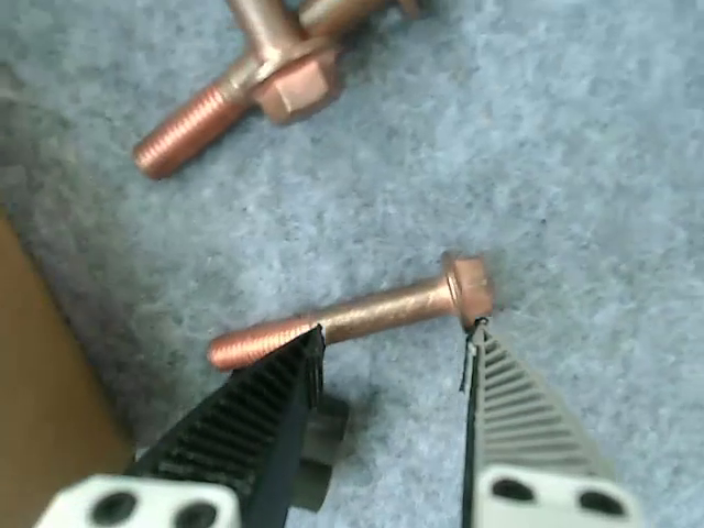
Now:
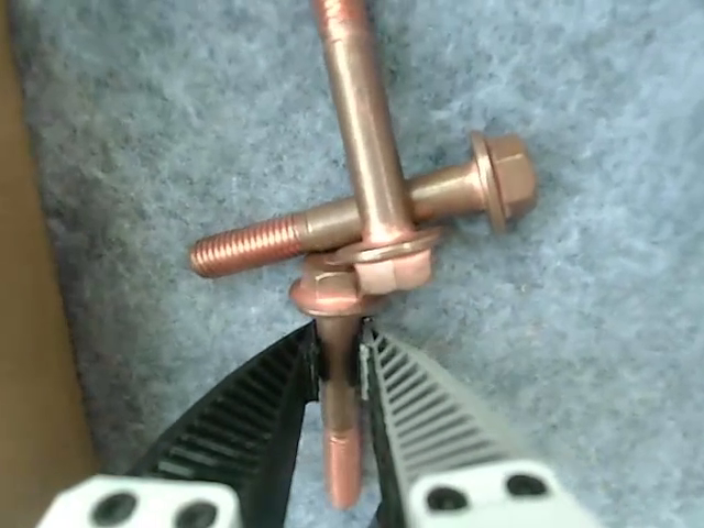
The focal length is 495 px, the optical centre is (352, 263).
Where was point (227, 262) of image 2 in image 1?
moved
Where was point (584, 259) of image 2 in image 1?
[510, 21]
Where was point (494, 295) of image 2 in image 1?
[433, 94]
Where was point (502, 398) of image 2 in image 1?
[481, 206]
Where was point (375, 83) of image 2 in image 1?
moved
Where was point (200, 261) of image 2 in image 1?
moved
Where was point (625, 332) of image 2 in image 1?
[578, 88]
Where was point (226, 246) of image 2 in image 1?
moved
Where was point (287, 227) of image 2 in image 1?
moved
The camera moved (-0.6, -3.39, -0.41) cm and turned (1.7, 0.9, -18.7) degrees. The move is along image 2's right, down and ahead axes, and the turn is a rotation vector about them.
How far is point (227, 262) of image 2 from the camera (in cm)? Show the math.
Same point in image 1: it moved, so can't triangulate
Estimated depth ≈ 10.9 cm
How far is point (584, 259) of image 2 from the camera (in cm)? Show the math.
Same point in image 1: (510, 21)
Lens distortion: small
Without the rotation = (510, 21) rotated by (-1.7, -0.9, 18.7) degrees = (565, 101)
Parallax in y = 101 - 259 = -158 px
Pixels from centre = 101 - 263 = -162 px
Depth = (focal length × move down - pixels from centre × move ahead) / parallax = (495 × (-3.39) - (-162) × (-0.41)) / (-158) = (-1678.05 - 66.42) / (-158) = -1744.47 / (-158) = 11.0 cm
